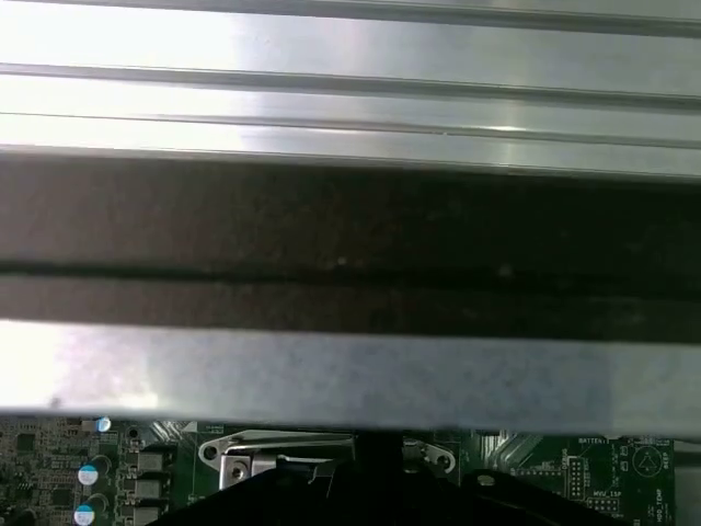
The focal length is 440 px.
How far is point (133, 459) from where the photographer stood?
173 mm

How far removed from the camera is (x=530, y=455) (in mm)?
176

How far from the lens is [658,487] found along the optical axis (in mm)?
177

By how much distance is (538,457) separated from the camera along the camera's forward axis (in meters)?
0.176

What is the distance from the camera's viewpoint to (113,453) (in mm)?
173

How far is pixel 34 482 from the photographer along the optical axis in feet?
0.565

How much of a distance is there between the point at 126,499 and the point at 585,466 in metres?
0.186

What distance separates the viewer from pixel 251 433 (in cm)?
17.4

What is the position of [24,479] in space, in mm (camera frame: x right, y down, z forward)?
(-130, 85, 172)

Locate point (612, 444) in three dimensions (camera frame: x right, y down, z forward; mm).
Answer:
(109, 73, 178)

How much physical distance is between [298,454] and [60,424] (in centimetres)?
9.7

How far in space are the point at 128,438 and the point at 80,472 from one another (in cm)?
1.9

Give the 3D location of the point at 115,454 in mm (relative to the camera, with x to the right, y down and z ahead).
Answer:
(-94, 75, 173)

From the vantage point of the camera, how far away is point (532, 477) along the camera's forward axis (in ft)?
0.577

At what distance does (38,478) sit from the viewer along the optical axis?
172mm

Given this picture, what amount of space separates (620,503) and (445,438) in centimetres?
7.6
